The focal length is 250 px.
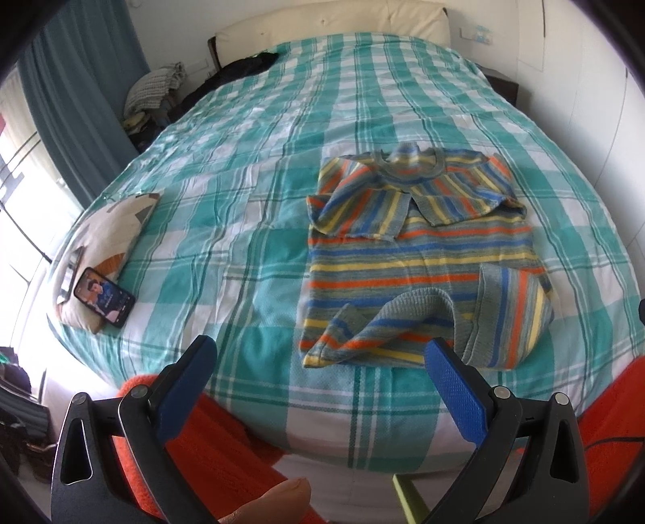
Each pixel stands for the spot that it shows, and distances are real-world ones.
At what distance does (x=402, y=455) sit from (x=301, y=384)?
15.3 centimetres

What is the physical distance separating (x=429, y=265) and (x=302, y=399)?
23.2 cm

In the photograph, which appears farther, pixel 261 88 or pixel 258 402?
pixel 261 88

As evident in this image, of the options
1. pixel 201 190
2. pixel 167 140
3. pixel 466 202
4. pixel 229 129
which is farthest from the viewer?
pixel 167 140

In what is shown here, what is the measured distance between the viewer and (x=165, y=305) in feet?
1.16

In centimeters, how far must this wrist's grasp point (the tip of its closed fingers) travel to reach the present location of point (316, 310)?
17.3

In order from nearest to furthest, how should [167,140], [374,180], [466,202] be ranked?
[466,202], [374,180], [167,140]

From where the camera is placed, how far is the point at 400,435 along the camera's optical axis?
0.22 meters

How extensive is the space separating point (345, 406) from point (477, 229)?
311 mm

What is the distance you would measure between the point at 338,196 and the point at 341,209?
0.072 feet

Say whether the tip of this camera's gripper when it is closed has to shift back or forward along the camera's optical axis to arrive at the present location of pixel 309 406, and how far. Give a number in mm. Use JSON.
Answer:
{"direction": "forward", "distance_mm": 123}

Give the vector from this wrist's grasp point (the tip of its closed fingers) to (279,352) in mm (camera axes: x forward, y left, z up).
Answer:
(154, 47, -66)

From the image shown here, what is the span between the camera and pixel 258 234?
1.311ft

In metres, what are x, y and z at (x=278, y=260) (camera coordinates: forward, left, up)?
(0.365, 0.060, 0.011)

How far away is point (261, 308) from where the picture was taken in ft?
1.06

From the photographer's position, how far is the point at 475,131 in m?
0.47

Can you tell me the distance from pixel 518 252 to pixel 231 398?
1.468ft

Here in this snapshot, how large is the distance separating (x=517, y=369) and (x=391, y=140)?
19.61 inches

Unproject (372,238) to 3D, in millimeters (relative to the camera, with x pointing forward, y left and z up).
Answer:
(351, -76, 42)

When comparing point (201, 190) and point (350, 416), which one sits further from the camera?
point (201, 190)

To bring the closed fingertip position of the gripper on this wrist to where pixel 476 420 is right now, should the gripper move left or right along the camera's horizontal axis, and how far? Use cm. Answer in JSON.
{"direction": "right", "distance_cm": 5.1}

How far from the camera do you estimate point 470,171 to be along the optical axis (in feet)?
1.28

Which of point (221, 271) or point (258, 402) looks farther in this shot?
point (221, 271)

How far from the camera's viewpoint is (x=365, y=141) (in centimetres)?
49.9

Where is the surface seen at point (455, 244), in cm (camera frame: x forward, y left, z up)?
(31.7, -19.5, 3.3)

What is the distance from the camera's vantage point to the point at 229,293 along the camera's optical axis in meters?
0.35

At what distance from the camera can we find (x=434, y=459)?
20.7 cm
